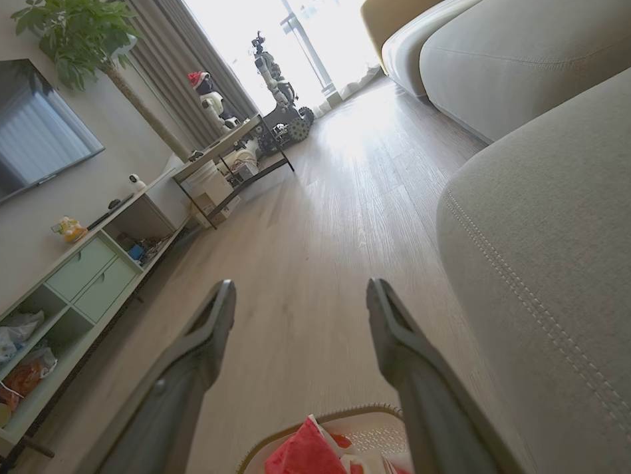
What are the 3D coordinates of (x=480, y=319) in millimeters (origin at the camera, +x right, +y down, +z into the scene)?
(167, 84, 346)

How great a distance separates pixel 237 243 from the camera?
75.65 inches

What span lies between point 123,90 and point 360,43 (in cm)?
243.8

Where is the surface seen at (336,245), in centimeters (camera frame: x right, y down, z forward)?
(7.6, 3.6, 122.7)

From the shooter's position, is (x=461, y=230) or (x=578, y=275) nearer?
(x=578, y=275)

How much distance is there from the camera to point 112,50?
2873mm

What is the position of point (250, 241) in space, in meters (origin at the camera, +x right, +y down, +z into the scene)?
(-0.367, 0.028, 1.846)

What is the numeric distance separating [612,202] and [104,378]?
1.879 meters

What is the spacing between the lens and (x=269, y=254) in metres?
1.527

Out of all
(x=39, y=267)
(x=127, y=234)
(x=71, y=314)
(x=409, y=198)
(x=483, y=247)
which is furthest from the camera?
(x=127, y=234)

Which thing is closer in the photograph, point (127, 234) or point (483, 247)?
point (483, 247)

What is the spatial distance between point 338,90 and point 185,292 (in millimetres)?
2985

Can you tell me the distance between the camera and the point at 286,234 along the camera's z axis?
1615 millimetres

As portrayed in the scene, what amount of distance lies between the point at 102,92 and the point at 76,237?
1.699 metres

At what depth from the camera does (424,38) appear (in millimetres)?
1570

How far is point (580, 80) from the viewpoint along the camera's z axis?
0.528 metres

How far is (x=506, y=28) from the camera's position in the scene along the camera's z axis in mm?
813

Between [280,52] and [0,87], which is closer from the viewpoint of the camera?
[0,87]

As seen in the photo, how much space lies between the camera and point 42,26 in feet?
8.276

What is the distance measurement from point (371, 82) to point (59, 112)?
2943 mm

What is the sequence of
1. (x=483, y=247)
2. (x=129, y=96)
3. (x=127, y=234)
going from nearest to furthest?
(x=483, y=247) < (x=127, y=234) < (x=129, y=96)

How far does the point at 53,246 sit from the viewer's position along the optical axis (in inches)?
73.82

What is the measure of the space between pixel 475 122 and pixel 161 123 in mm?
2773
